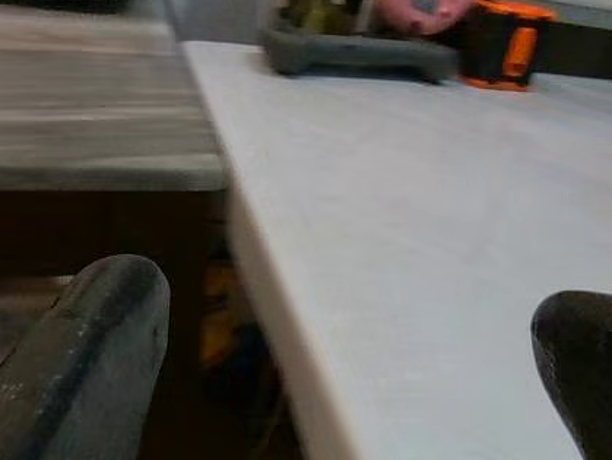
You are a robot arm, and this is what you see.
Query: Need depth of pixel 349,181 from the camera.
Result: About 367 mm from the camera.
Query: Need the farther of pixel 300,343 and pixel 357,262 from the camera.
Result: Probably pixel 357,262.
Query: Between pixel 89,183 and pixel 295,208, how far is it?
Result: Looks like 118 mm.
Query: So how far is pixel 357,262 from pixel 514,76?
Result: It's about 460 mm.
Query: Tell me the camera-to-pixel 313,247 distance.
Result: Depth: 288 mm.
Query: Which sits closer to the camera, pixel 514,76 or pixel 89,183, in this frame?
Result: Pixel 89,183 is nearer the lens.
